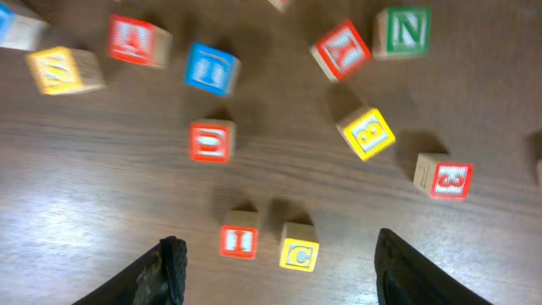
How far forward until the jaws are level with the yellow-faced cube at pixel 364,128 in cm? 12.8
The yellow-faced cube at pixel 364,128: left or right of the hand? right
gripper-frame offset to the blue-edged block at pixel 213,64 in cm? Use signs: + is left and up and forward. (+4.2, +4.1, +14.1)
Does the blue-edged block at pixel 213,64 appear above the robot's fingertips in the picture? yes
